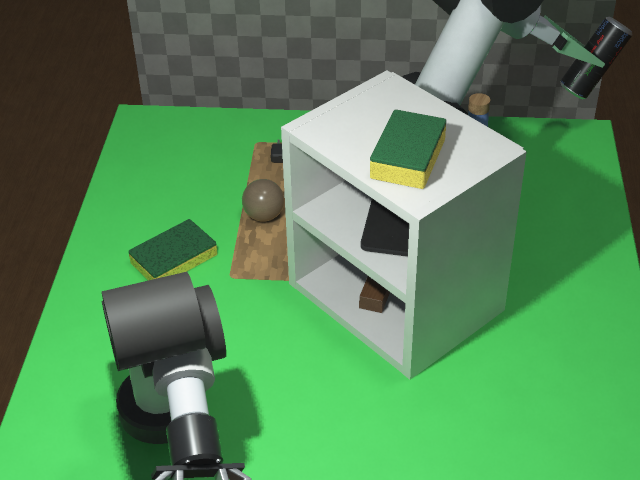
Operator: At what distance from the camera does the sponge at [173, 251] appear?
1. 300 centimetres
2. 164 centimetres
Robot: 2
Operator: Give me the direct distance from the block at [373, 296] to the ball at [263, 200].
1. 55 centimetres
2. 25 centimetres
3. 120 centimetres
Robot: 2
Operator: Pixel [481, 115] — depth?
1. 157 centimetres
2. 340 centimetres
Robot: 1
Operator: What's the straight distance from the sponge at [173, 251] over to pixel [475, 67]?
1. 53 centimetres
2. 224 centimetres
3. 109 centimetres
4. 460 centimetres
Robot: 1
